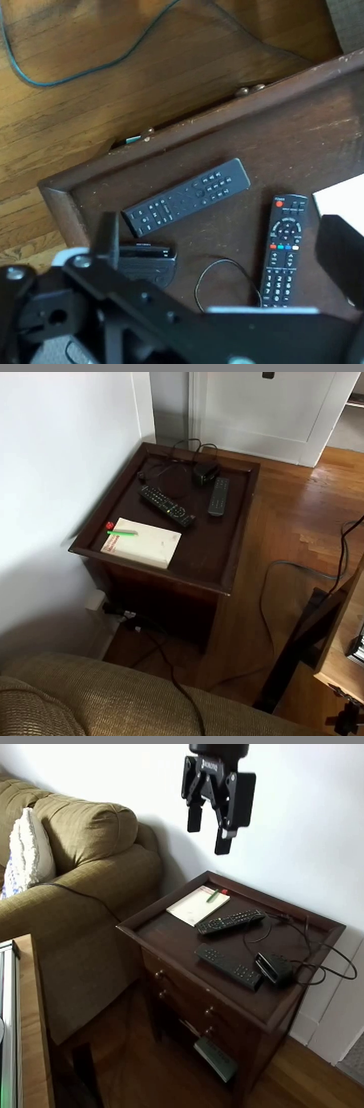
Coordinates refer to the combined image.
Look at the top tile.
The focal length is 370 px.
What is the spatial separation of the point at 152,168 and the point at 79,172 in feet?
0.335

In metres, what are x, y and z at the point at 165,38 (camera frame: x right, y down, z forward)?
(-0.051, -0.429, 1.111)

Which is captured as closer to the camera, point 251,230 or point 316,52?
point 251,230

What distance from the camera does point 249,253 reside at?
56.5 cm

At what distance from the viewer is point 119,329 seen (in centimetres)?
9.4

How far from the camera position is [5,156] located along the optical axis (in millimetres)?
1143

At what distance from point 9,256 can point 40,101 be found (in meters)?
0.535

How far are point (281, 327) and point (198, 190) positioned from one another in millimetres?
418

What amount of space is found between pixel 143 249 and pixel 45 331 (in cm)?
41.7

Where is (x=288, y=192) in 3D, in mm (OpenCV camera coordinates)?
(151, 15, 550)

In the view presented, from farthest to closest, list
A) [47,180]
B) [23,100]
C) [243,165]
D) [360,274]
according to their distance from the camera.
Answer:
[23,100] → [243,165] → [47,180] → [360,274]

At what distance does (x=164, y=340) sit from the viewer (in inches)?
3.08

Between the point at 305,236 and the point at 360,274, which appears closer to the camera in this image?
the point at 360,274

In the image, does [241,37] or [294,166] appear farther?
[241,37]

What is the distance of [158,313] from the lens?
0.281 feet

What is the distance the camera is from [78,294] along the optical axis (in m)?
0.109

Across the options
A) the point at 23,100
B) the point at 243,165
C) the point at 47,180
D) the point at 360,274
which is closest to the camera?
the point at 360,274

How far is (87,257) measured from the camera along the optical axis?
114 millimetres

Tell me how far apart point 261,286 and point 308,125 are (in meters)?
0.238

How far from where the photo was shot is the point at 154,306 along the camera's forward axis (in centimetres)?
8.8

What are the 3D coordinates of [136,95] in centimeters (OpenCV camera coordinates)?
(-14.1, -26.8, 114.0)

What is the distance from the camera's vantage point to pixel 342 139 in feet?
1.774
